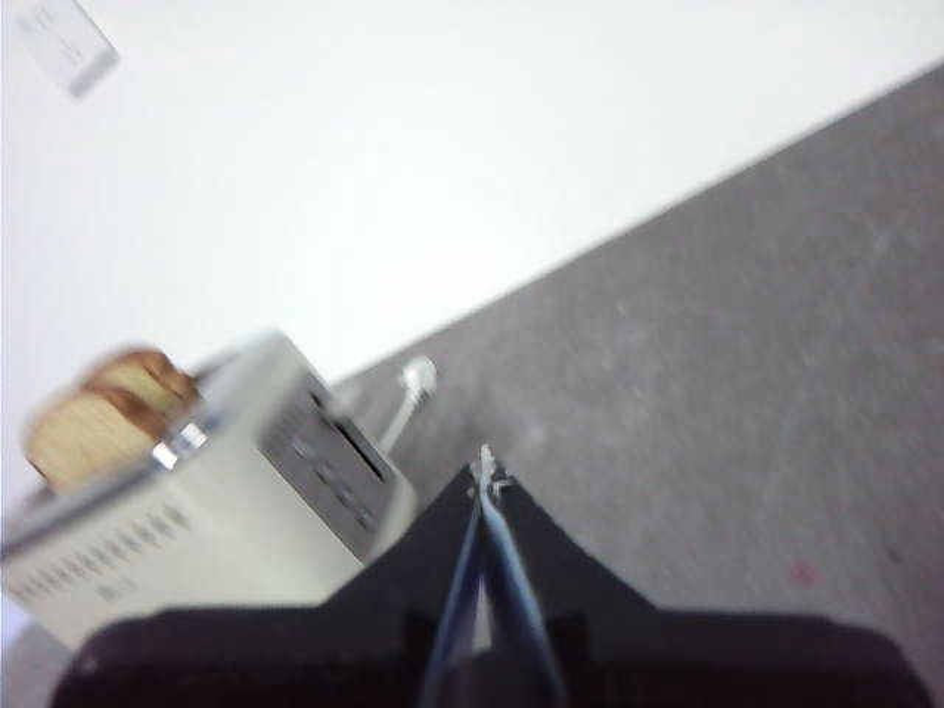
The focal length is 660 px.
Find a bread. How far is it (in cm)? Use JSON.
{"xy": [90, 434], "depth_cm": 43.1}
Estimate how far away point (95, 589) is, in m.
0.423
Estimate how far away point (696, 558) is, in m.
0.343
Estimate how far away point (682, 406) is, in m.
0.453
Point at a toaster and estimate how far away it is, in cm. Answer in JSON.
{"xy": [263, 500], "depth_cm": 39.1}
